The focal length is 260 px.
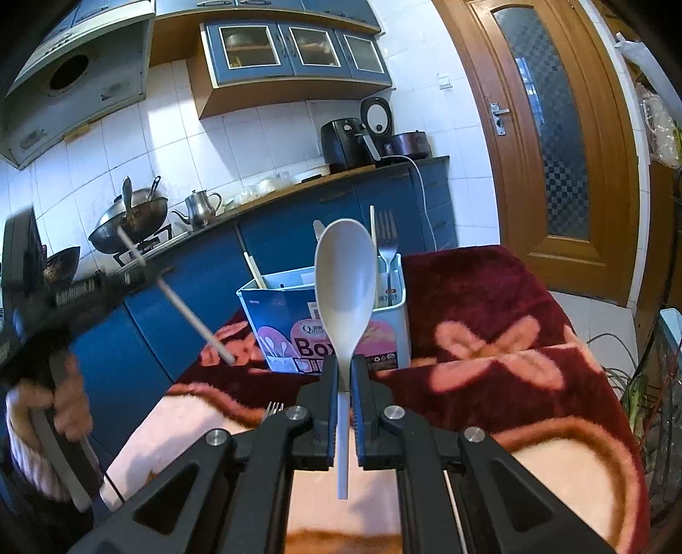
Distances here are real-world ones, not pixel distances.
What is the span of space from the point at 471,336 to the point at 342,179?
0.761 metres

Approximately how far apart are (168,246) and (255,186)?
56.3 cm

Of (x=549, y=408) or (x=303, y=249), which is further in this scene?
(x=303, y=249)

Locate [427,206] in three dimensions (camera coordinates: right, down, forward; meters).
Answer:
(0.444, -0.463, 1.245)

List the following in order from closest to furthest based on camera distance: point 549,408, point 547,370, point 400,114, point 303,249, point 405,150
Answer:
point 549,408, point 547,370, point 303,249, point 405,150, point 400,114

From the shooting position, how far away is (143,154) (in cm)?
77.1

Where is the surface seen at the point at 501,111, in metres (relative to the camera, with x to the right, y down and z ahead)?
(0.795, -0.918, 0.868)

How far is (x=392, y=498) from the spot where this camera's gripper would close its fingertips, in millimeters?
119

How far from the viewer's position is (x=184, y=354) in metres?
0.631

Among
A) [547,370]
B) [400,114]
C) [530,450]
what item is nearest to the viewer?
[530,450]

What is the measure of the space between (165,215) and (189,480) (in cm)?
92.5

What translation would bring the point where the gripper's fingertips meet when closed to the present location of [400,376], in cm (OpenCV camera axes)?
(6.0, 4.8, 13.1)

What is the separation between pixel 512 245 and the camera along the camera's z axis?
122.9cm

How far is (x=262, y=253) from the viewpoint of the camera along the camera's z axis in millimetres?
743

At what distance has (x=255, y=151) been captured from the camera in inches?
43.88

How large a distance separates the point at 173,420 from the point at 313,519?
24.6cm

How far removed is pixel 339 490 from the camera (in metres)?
0.118

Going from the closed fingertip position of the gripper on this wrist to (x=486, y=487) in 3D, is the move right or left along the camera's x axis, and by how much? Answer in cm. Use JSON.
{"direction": "right", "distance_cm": 3.3}

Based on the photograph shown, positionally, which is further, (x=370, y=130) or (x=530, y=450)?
(x=370, y=130)

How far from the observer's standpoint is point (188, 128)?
2.861 ft

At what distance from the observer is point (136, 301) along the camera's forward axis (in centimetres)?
52.3

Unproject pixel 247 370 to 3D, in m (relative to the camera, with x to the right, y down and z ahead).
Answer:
(-0.131, 0.105, 0.337)

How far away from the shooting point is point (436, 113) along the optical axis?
1167 mm

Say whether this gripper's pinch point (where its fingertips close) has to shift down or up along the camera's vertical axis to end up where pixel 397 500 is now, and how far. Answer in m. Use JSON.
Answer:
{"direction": "down", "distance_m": 0.113}

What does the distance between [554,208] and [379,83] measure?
1.189 m

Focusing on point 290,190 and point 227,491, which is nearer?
point 227,491

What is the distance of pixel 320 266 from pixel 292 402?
0.620 feet
